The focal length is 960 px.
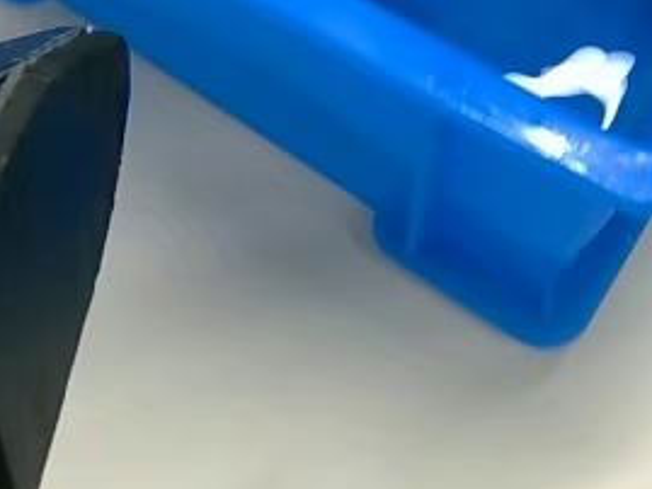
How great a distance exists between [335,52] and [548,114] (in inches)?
1.21

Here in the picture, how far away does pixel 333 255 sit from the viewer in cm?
20.6

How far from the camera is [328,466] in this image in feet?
0.628

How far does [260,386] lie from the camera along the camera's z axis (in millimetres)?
196

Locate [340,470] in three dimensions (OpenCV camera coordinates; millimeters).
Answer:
(3, 43, 191)

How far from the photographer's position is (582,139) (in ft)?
0.413

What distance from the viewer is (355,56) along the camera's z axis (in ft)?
0.427

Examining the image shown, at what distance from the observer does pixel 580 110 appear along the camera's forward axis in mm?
197

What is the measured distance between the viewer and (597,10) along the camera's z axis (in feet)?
0.668

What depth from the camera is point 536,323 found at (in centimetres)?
19.1

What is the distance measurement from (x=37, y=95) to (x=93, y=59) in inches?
0.57

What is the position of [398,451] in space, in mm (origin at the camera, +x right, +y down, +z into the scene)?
(14, 40, 193)

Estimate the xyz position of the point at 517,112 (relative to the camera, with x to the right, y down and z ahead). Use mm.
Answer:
(26, -18, 127)

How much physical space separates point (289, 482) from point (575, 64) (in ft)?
0.338

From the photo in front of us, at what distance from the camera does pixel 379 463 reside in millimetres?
192
